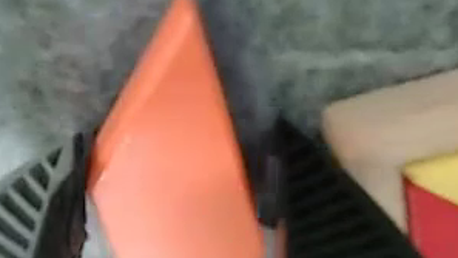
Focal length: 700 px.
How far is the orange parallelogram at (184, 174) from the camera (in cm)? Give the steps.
True size ~ 2.4 cm
Edges: (92, 202), (242, 157)
Apparent size = sqrt((242 - 92)**2 + (202 - 157)**2) = 157 px
Depth = focal length * true size / apparent size = 700 * 2.4 / 157 = 10.7 cm
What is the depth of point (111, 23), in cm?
10.4
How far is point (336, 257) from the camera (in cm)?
9.1
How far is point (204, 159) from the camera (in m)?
0.103
